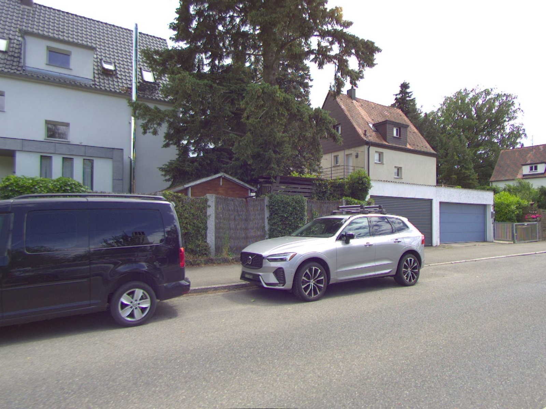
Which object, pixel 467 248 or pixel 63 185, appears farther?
pixel 467 248

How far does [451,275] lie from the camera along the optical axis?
8.84 metres

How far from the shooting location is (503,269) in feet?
31.7

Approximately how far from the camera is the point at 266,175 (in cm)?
1261

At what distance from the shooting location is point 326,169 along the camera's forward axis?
28.7 m

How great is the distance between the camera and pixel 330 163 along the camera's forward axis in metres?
28.4

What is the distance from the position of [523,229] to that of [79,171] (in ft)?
80.7

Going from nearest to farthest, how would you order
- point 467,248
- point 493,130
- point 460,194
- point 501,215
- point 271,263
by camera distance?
1. point 271,263
2. point 467,248
3. point 460,194
4. point 501,215
5. point 493,130

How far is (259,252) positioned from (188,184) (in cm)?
631

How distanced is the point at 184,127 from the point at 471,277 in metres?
12.2

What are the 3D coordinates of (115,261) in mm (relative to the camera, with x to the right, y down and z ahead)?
(-2231, 784, 4696)

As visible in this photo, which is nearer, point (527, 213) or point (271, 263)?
point (271, 263)

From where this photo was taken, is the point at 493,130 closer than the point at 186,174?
No

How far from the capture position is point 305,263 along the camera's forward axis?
6.30 m

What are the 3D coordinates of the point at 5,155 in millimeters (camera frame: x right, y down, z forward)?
(-11067, -1966, 13629)

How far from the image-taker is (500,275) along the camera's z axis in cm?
875

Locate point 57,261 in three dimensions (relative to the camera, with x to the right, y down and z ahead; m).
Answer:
(-2.77, 0.71, 4.24)

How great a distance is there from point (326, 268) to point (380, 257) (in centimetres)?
151

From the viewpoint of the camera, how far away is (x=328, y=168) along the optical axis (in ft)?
93.9

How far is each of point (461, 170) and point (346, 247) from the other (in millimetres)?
43262

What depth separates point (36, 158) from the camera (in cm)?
1260

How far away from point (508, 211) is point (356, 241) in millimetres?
21070

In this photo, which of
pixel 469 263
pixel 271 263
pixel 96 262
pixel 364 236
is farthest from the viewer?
pixel 469 263
